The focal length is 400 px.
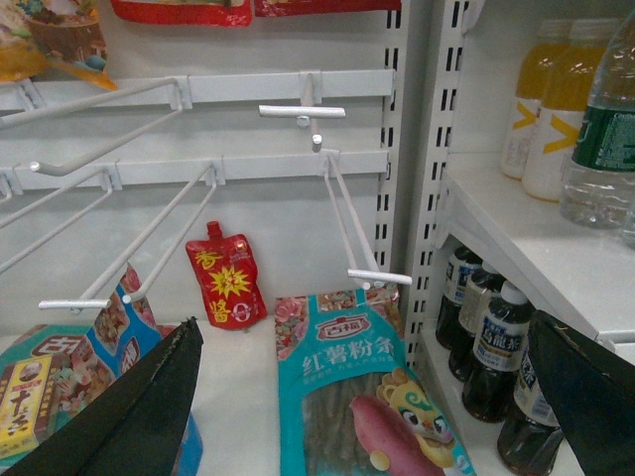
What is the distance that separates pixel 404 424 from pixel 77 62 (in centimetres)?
51.6

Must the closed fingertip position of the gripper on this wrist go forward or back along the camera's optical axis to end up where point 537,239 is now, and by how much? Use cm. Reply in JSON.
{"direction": "forward", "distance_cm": 28.3}

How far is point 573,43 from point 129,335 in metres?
0.52

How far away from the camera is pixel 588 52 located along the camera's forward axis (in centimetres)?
38.9

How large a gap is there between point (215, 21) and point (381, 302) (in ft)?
1.47

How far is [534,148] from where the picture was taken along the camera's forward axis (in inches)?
17.65

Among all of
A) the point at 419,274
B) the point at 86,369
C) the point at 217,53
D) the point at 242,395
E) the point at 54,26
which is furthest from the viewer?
the point at 419,274

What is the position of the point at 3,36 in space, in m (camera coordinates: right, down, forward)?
(-0.314, -0.211, 0.387)

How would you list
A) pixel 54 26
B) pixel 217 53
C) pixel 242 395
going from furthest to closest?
pixel 242 395 → pixel 217 53 → pixel 54 26

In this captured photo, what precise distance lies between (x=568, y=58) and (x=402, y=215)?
300mm

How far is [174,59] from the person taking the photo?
0.45 meters

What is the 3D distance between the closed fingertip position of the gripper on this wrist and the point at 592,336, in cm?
25.2

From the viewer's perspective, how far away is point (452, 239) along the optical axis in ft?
2.00

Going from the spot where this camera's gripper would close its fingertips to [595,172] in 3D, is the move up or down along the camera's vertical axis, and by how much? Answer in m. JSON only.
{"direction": "up", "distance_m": 0.098}

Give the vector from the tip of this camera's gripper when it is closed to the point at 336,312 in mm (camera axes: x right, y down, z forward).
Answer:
(8, 73, 512)

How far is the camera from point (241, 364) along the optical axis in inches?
22.60

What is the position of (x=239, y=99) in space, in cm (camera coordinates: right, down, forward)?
(-10.2, -17.8, 46.7)

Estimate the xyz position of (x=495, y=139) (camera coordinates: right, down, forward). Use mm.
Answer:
(235, -155, 549)

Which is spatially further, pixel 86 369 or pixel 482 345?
pixel 482 345

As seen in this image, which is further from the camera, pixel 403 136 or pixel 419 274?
pixel 419 274

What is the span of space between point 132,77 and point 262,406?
0.43m

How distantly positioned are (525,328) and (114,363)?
0.43m

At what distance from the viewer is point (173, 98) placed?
0.45m

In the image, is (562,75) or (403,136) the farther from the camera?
(403,136)

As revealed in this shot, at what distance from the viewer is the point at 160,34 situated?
1.444ft

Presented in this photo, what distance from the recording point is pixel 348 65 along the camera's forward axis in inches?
19.05

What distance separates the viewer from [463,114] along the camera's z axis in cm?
53.1
